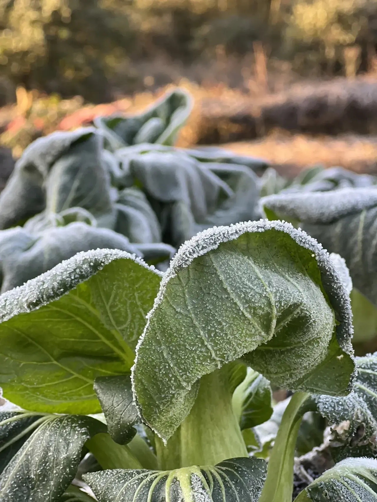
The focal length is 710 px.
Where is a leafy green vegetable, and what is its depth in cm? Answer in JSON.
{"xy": [243, 317], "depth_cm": 29.6}
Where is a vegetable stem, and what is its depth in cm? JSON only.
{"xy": [206, 428], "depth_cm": 37.0}
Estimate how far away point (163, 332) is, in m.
0.295
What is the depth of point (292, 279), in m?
0.309
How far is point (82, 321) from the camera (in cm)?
36.7
